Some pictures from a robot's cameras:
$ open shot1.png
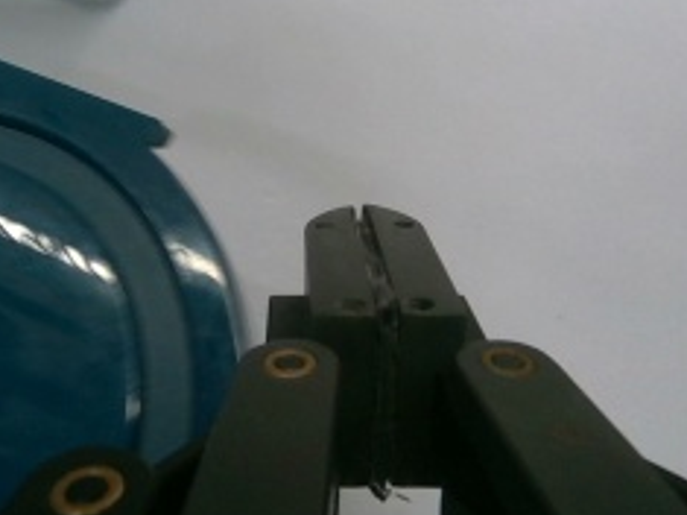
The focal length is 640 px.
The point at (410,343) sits 83 mm from the camera.
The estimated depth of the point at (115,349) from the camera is 124 mm.
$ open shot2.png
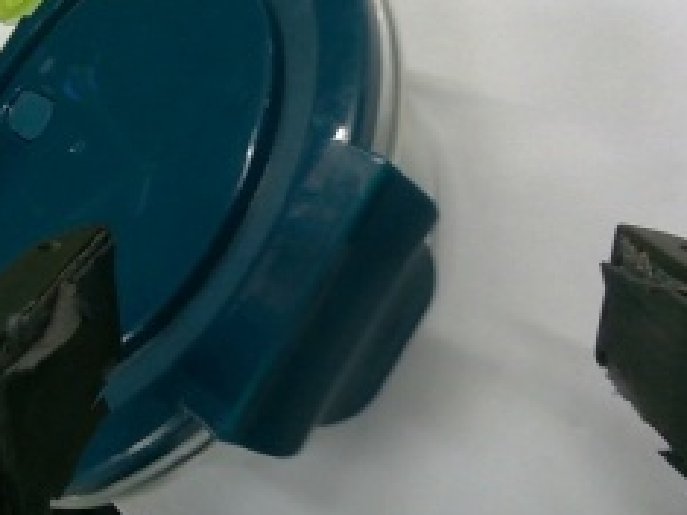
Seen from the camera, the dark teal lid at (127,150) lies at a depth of 134 mm.
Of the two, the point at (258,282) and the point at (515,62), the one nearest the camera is the point at (258,282).
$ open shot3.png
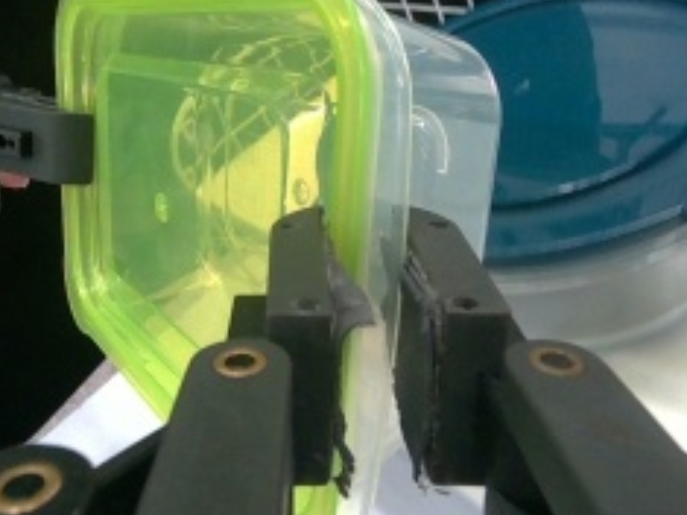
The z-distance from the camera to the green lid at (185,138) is 200 mm.
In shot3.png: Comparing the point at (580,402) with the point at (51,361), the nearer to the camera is the point at (580,402).
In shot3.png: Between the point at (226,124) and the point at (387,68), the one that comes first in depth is the point at (387,68).
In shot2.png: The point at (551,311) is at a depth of 150 mm.
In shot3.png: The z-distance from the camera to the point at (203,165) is 199 mm.
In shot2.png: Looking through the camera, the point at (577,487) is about 136 mm away.
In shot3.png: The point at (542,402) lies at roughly 64 mm from the camera.
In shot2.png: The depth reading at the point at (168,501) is 187 mm.
